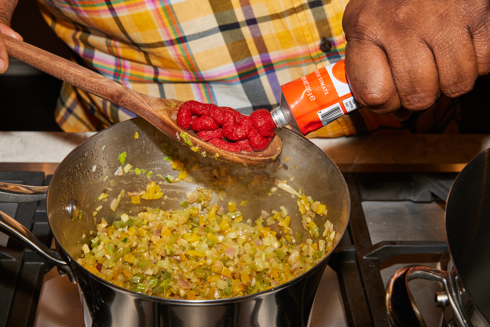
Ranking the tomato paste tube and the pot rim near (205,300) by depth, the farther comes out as the tomato paste tube.
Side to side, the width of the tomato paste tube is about 1.9 inches.
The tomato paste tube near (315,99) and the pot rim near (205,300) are 8.0 inches apart.
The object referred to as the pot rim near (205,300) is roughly 8.2 inches long.
